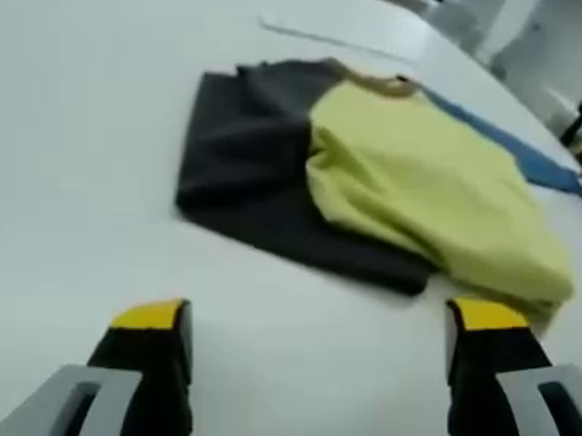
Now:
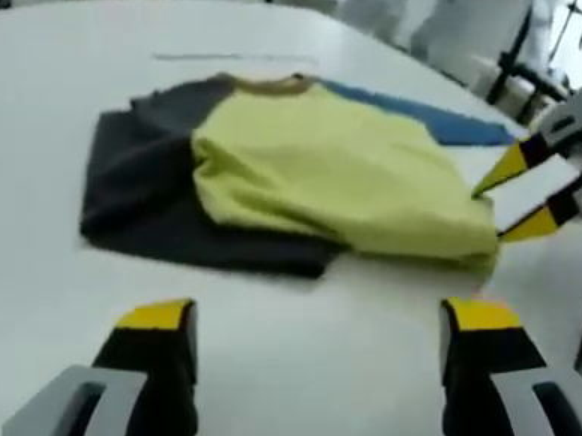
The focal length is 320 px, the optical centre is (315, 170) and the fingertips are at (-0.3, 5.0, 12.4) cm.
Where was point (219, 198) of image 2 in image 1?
[331, 194]
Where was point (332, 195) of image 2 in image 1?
[438, 215]
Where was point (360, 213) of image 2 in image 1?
[462, 239]
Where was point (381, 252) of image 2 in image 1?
[473, 282]
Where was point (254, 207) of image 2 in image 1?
[364, 211]
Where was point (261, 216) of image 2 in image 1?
[370, 222]
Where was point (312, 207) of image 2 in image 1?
[420, 223]
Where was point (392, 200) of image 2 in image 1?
[492, 234]
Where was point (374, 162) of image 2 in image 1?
[479, 191]
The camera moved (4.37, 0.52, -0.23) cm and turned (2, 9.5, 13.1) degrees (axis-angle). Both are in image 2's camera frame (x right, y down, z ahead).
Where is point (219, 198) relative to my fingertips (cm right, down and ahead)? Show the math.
Match in image 1: (331, 194)
Lens distortion: small
Corrected for the turn = (331, 194) rotated by (-2, -9.5, -13.1) degrees = (285, 207)
Disparity in x = 285 - 219 = 66 px
Pixels from centre = 285 - 315 = -30 px
Depth = (focal length * move right - pixels from centre * move ahead) / disparity = (320 * 4.37 - (-30) * (-0.23)) / 66 = (1398.4 - 6.9) / 66 = 1391.5 / 66 = 21.1 cm
Right of the camera: about -6.6 cm
Down from the camera: about 1.9 cm
From the fingertips = (right, down, depth) - fingertips = (-6.6, 1.9, 21.1) - (-0.3, 5.0, 12.4) = (-6.3, -3.1, 8.7) cm
Between the fingers? no
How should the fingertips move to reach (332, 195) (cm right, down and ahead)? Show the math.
Match in image 1: (438, 215)
Lens distortion: too large to triangulate
Depth by eye: about 21.7 cm
Right of the camera = (x - centre x) * depth / focal length = (332 - 315) * 21.7 / 320 = 1.2 cm
Down from the camera = (y - centre y) * depth / focal length = (195 - 170) * 21.7 / 320 = 1.7 cm
From the fingertips = (right, down, depth) - fingertips = (1.2, 1.7, 21.7) - (-0.3, 5.0, 12.4) = (1.5, -3.3, 9.3) cm
Between the fingers? no
